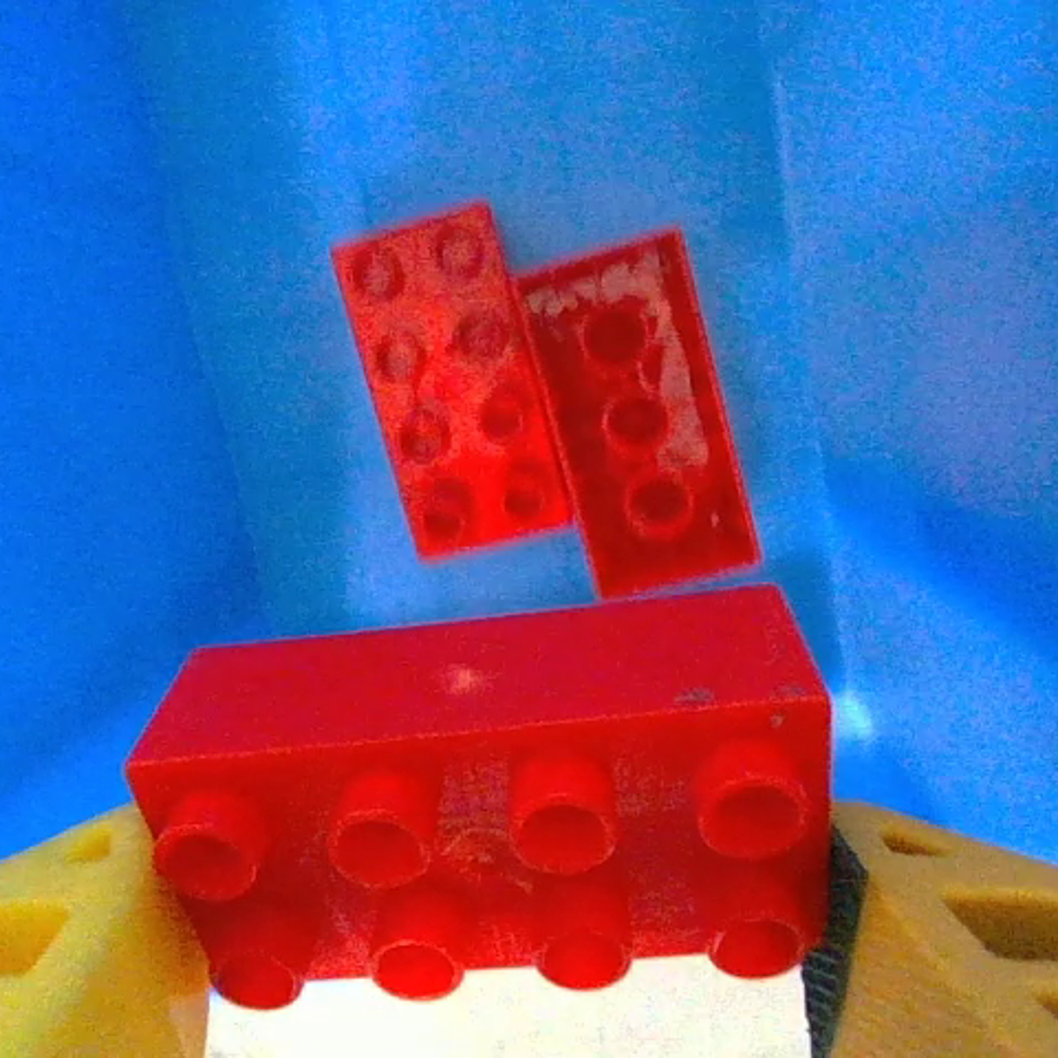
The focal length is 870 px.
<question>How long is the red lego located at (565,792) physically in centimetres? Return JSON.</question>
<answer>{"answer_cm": 5.9}</answer>
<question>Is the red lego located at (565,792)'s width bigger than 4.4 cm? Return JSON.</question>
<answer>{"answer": false}</answer>
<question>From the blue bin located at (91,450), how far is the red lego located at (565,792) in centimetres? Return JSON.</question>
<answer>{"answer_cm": 11.5}</answer>
